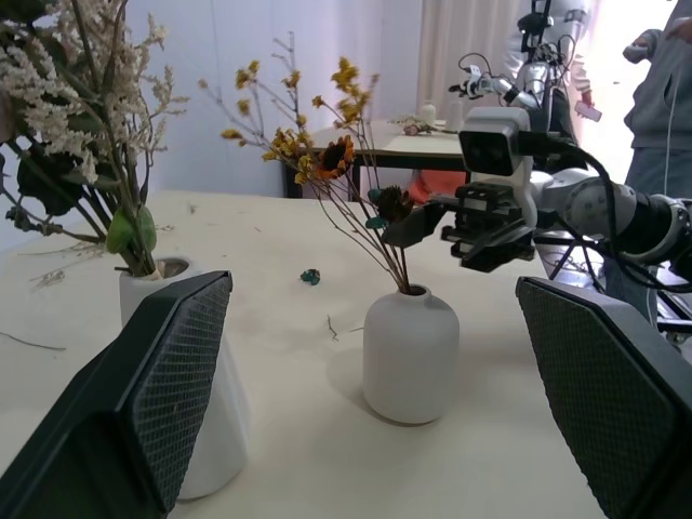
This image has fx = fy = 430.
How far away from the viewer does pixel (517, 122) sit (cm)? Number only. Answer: 29.8
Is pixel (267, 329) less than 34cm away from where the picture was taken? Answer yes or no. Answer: no
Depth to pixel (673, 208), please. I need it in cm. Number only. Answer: 36.0
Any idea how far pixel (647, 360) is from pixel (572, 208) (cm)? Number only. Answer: 33.1
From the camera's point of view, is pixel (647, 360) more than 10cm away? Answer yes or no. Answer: no
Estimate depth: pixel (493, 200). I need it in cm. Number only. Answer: 31.0
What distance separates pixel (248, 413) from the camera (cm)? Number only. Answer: 29.7
